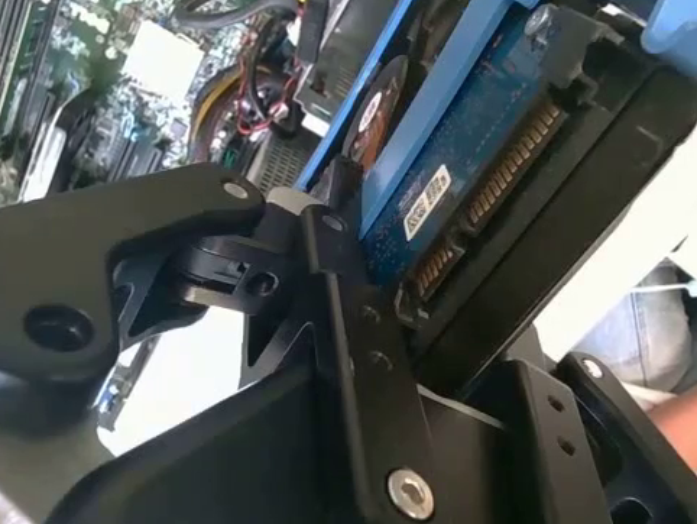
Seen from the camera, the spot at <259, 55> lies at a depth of 13.6 inches.
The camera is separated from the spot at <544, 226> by 3.7 inches.
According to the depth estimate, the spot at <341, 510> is 2.6 inches from the camera.
